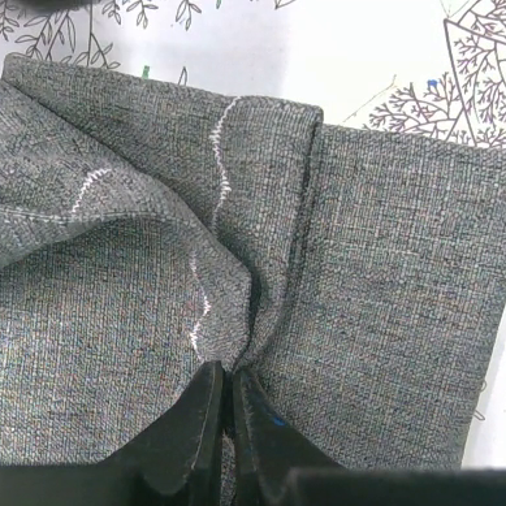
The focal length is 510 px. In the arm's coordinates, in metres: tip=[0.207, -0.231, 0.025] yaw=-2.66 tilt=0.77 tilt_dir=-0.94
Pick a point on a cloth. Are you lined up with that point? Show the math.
Cloth: at (115, 232)
Where the gripper would land if it went straight down: (228, 377)
Gap right in the picture: about -0.030 m
Gap up in the picture: about 0.042 m
Picture right, in the arm's axes = (cos(yaw), sin(yaw)) = (cos(-2.66), sin(-2.66)) = (-0.886, -0.463)
Picture up, in the arm's axes = (-sin(yaw), cos(yaw)) = (0.463, -0.886)
Move = gap right * picture right + gap up * picture up = -0.030 * (-0.886, -0.463) + 0.042 * (0.463, -0.886) = (0.046, -0.023) m
New position = tip + move = (0.207, -0.231) + (0.046, -0.023) = (0.253, -0.254) m
Length of the move = sqrt(0.046^2 + (-0.023)^2) = 0.051 m
Lined up (within 0.02 m)? 0.051 >= 0.02, so no
